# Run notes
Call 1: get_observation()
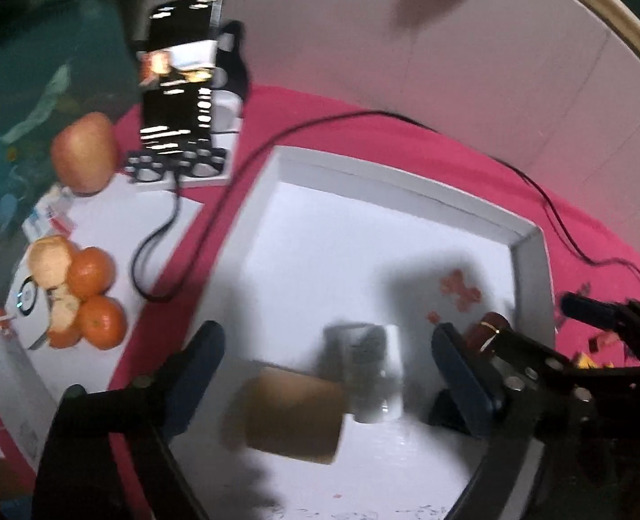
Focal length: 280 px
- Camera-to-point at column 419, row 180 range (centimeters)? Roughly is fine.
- It's about 21 cm away.
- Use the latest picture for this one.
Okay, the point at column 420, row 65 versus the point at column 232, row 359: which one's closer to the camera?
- Closer: the point at column 232, row 359
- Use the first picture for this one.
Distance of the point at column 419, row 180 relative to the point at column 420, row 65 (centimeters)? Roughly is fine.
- Roughly 15 cm.
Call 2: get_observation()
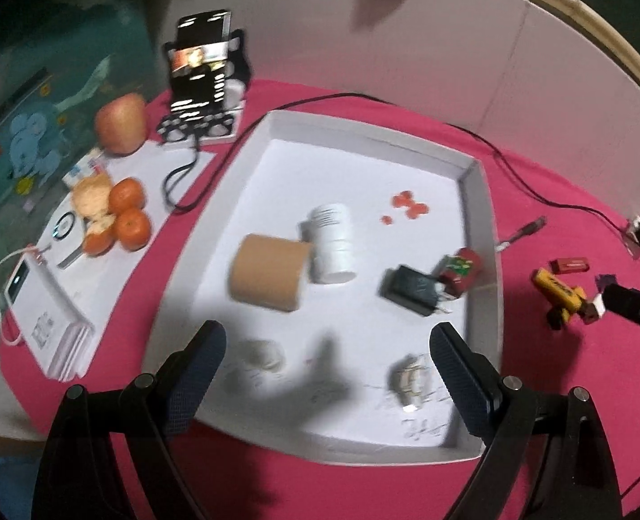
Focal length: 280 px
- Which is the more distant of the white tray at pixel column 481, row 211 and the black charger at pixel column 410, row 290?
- My answer is the white tray.
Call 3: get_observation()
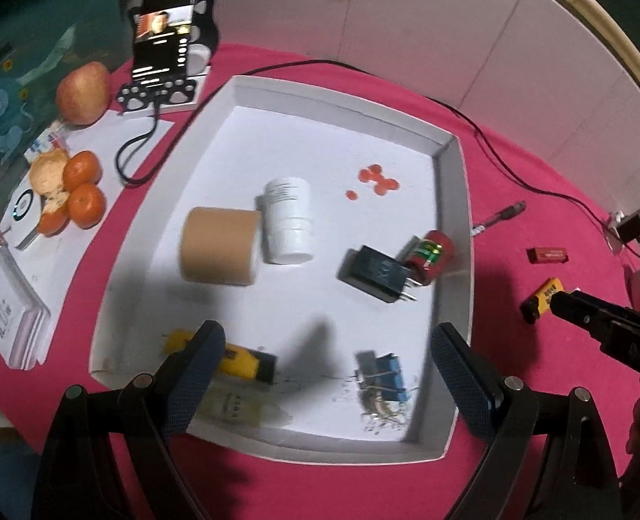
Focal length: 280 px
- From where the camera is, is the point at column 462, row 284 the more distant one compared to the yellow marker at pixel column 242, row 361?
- Yes
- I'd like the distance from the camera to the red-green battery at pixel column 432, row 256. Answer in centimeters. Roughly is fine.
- I'd estimate 20 cm.
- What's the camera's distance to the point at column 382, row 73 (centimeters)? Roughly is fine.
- I'd say 32 cm.
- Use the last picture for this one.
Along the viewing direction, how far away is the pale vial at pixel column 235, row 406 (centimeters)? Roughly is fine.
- Looks like 16 cm.
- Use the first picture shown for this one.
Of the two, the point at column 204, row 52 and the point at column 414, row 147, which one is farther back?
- the point at column 414, row 147
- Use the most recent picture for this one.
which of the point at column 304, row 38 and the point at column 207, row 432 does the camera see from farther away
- That's the point at column 304, row 38.
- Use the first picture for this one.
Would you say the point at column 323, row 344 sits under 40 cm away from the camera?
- Yes
